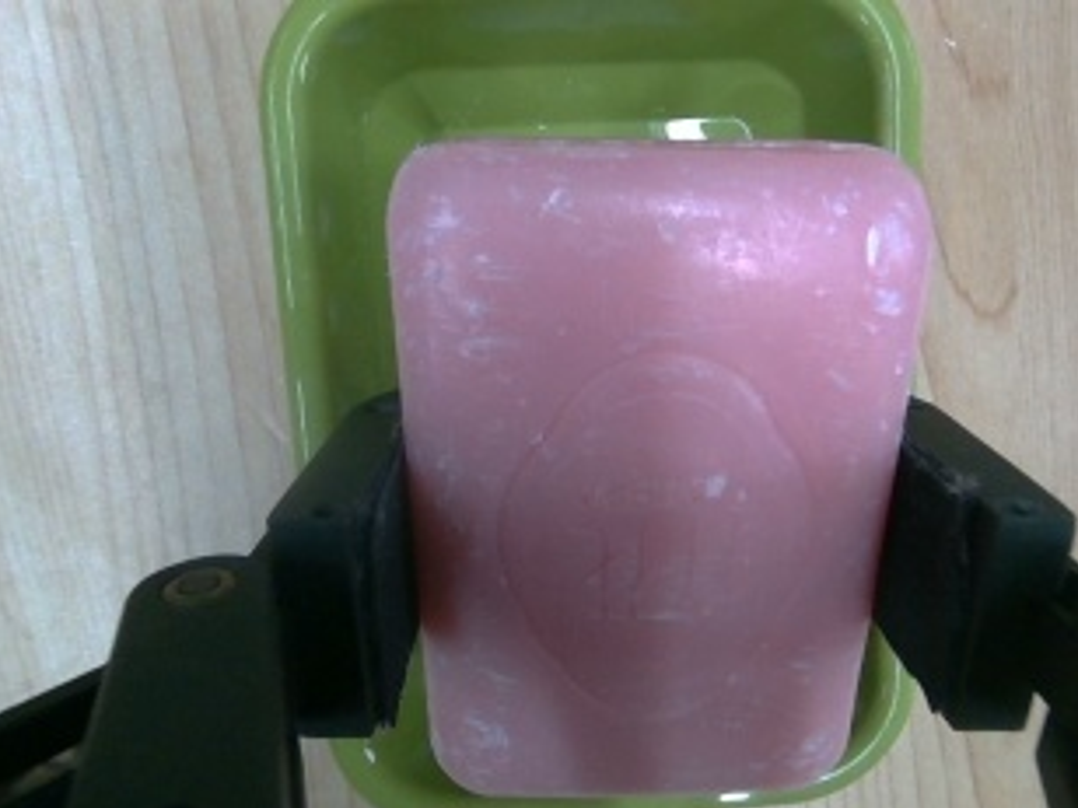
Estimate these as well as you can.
Q1. Does the pink soap bar measure wider than 3 cm across?
A1. yep

Q2. How long is the pink soap bar from one end to the other?
A2. 6.2 cm

Q3. Seen from the camera, which is farther off, the green dish or the pink soap bar?
A3. the green dish

